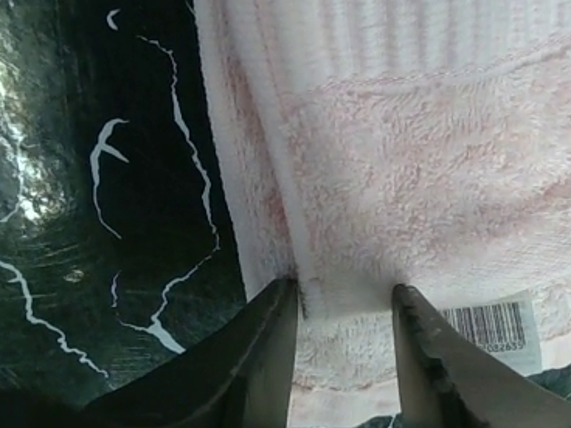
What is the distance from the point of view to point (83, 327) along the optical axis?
0.147 meters

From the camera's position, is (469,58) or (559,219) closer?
(469,58)

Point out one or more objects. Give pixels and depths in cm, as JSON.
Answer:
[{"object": "towel", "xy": [520, 79], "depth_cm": 13.8}, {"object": "barcode label", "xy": [489, 324], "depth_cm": 17.3}]

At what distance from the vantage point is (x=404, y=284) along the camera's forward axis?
149mm

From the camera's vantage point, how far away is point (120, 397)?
81 mm

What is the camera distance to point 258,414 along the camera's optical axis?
0.276ft

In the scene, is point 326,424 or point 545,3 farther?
point 326,424

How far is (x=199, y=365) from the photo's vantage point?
0.093 metres

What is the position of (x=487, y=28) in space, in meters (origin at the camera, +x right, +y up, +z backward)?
(0.045, 0.041, -0.130)

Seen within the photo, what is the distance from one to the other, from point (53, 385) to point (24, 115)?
68mm

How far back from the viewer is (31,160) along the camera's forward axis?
127mm

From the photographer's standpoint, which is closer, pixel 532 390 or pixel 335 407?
pixel 532 390

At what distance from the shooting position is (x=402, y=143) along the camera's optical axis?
0.140 metres

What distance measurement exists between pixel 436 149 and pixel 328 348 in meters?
0.063

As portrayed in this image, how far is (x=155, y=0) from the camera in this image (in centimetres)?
11.8

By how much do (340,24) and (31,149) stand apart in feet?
0.219

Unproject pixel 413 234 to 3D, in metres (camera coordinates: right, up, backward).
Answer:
(0.033, -0.005, -0.151)

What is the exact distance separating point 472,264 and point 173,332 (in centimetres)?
8.0
